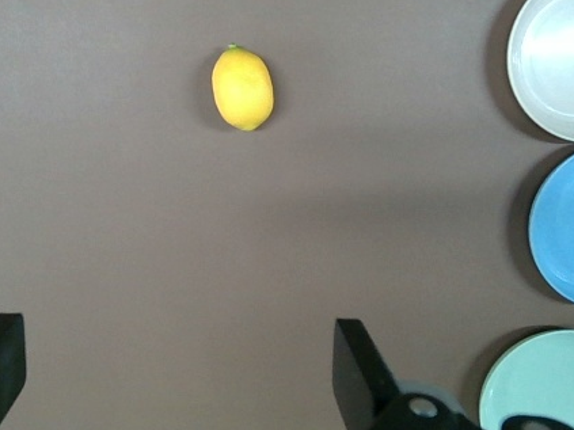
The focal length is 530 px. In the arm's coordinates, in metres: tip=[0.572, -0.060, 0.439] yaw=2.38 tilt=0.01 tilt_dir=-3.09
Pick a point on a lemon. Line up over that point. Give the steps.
Lemon: pixel (240, 75)
Spot straight below the gripper: (202, 168)
Offset right in the picture ≈ 0.042 m
Offset up in the picture ≈ 0.102 m
Picture right, in the arm's axes = (cos(yaw), sin(yaw)) = (cos(2.38), sin(2.38)) = (-0.724, 0.690)
Picture up, in the arm's axes = (-sin(yaw), cos(yaw)) = (-0.690, -0.724)
Move = offset right × picture right + offset up × picture up = 0.042 × (-0.724, 0.690) + 0.102 × (-0.690, -0.724) = (-0.101, -0.045) m
New position = tip + move = (0.572, -0.060) + (-0.101, -0.045) = (0.471, -0.105) m
Length of the move = √((-0.101)² + (-0.045)²) = 0.111 m
Lined up before the move (within 0.02 m)? 0.111 ≥ 0.02, so no
